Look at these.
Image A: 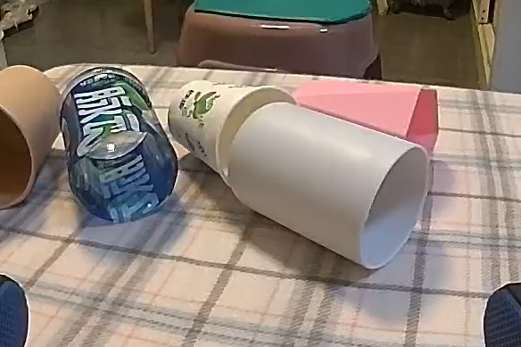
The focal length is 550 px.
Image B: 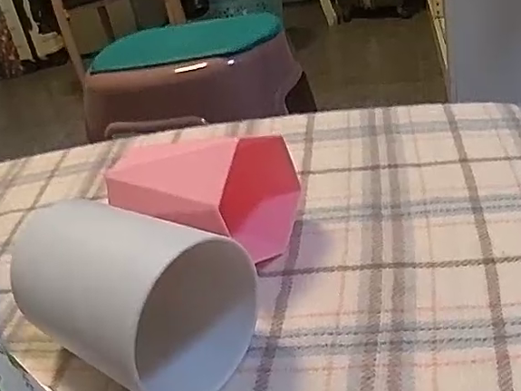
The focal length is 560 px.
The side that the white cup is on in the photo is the left.
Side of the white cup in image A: right.
